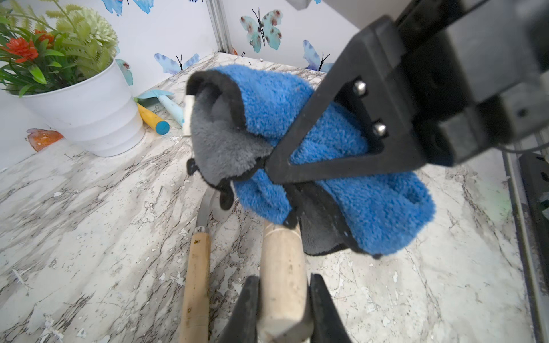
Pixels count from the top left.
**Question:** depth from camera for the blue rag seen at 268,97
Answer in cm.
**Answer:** Around 9.3 cm

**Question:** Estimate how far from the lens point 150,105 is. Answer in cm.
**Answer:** Around 40.0 cm

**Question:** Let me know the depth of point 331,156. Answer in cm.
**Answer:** Around 10.0 cm

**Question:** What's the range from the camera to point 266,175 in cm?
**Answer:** Around 10.7 cm

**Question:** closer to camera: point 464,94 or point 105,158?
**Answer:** Point 464,94

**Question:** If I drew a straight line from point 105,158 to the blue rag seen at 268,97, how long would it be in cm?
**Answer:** Around 37.7 cm

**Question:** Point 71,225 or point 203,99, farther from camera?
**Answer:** Point 71,225

